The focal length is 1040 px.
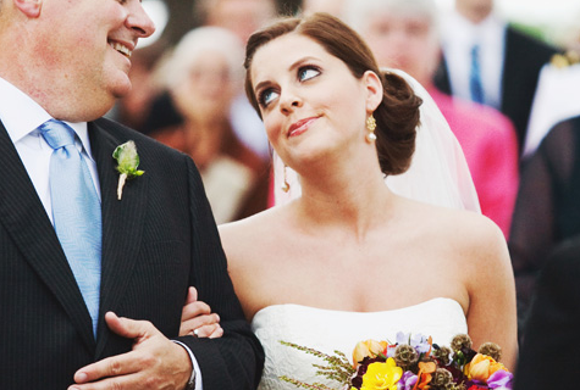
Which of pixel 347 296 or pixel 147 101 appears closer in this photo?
pixel 347 296

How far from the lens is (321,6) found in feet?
22.8

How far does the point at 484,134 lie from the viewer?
17.6 ft

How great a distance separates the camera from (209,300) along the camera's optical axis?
145 inches

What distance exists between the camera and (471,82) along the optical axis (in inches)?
237

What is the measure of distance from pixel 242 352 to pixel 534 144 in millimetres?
2746

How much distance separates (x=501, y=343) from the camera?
13.7 feet

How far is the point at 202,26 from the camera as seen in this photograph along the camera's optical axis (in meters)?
7.26

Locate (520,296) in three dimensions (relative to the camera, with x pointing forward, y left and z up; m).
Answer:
(4.88, -1.09, -0.48)

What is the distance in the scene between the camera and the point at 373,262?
426cm

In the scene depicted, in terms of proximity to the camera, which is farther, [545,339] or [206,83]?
[206,83]

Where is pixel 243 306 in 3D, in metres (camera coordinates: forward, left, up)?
(4.23, 0.19, -0.45)

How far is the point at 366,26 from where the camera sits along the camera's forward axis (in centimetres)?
567

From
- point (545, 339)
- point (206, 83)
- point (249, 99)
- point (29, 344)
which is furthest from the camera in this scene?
point (206, 83)

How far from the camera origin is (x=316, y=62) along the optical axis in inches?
167

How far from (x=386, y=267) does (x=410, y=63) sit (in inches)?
66.5

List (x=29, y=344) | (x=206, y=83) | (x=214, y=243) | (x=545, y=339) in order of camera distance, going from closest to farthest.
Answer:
(x=545, y=339), (x=29, y=344), (x=214, y=243), (x=206, y=83)

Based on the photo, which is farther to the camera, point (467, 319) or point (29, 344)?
point (467, 319)

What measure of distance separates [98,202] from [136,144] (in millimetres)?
348

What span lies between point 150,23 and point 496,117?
8.01ft

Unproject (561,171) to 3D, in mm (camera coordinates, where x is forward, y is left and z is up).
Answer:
(5221, -1377, 120)

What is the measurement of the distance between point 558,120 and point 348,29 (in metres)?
1.60

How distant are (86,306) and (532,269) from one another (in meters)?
2.59
